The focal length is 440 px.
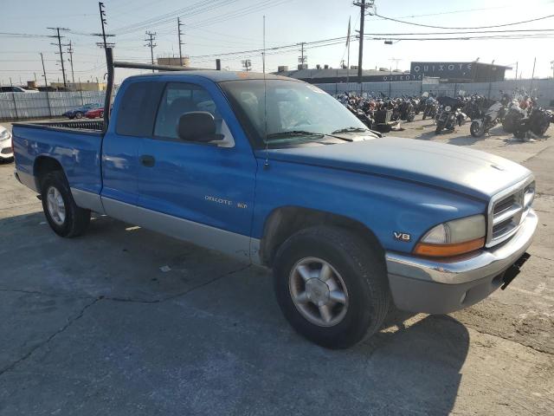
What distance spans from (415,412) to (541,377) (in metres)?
0.97

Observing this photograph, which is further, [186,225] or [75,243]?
[75,243]

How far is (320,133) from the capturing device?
364cm

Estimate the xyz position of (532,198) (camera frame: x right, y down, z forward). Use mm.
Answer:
(2069, -81, 3553)

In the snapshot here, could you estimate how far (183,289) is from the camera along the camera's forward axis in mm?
4086

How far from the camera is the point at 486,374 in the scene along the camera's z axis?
2834 millimetres

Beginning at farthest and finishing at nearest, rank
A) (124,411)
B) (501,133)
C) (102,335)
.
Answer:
(501,133) > (102,335) > (124,411)

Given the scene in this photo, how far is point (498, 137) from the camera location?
1725 cm

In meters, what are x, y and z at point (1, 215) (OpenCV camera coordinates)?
(-4.15, 0.11, 6.61)

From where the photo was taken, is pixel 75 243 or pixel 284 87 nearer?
pixel 284 87

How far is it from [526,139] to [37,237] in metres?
16.6

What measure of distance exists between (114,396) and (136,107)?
8.74 ft

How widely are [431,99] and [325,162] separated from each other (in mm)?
26141

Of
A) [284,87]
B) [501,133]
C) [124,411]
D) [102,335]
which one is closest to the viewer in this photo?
[124,411]

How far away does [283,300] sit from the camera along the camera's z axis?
322cm

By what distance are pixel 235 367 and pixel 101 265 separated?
2359mm

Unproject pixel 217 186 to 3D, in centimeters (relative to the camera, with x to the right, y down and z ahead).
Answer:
(-46, -17, 342)

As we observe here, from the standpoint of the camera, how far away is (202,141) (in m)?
3.46

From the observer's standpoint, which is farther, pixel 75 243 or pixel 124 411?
pixel 75 243

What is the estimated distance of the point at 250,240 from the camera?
11.0 ft

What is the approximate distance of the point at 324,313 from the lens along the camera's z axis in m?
3.02

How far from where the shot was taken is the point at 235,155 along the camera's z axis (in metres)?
3.32

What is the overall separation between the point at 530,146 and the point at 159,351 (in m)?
15.3
